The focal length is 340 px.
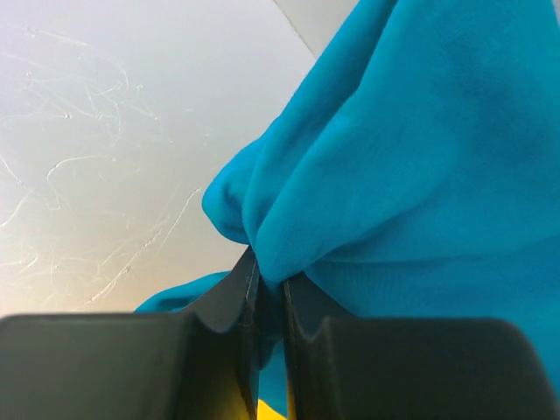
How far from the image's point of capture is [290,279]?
0.105m

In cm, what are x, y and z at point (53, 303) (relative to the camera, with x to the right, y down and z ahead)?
(-21.5, 8.8, 33.3)

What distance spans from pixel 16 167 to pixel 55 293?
126 mm

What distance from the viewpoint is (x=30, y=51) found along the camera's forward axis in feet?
0.875

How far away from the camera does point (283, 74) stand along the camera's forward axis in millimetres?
400

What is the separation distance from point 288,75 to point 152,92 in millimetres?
161

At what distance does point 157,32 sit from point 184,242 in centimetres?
21.4

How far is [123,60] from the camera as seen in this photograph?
0.998 feet

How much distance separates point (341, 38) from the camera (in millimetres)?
98

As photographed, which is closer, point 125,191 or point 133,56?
point 133,56

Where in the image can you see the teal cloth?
(420, 157)

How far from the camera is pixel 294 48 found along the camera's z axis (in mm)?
399

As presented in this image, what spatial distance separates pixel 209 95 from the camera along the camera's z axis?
1.173 ft

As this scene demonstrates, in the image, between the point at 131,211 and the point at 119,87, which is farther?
the point at 131,211

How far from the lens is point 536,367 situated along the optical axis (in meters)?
0.029

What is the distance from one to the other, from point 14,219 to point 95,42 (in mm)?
168

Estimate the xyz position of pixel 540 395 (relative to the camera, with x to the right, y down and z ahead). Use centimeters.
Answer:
(2.2, 1.5, 2.8)

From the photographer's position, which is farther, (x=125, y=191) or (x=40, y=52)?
(x=125, y=191)
